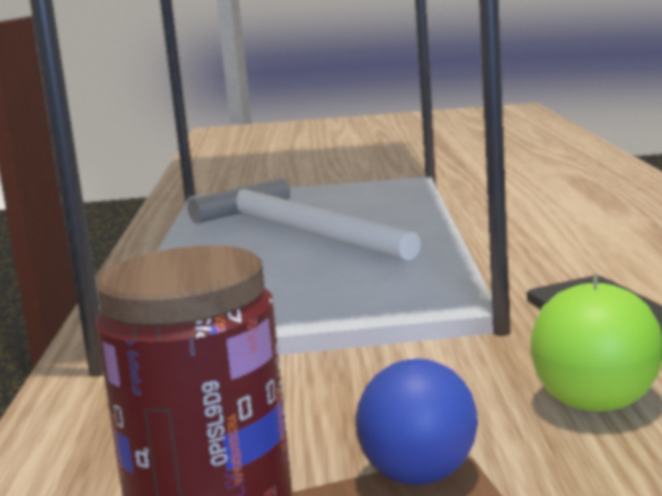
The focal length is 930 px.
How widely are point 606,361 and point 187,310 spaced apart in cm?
23.3

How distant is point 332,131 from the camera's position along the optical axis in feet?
5.060

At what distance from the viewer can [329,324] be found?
0.679m

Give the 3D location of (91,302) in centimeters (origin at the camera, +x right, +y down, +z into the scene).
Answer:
(-15.8, 3.6, 65.2)

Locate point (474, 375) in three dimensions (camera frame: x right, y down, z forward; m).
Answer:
(0.094, 0.084, 0.605)

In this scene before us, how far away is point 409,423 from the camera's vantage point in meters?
0.455

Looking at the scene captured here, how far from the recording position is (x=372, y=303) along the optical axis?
0.711 metres

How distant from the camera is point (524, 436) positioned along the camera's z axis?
0.523 metres

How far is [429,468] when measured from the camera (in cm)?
46.0

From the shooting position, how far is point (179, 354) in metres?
0.421

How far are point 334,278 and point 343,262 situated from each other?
0.137ft

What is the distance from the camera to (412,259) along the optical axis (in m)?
0.807

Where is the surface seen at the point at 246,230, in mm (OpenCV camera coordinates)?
(-83, -18, 943)

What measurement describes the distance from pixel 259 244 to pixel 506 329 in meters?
0.306

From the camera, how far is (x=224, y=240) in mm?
917
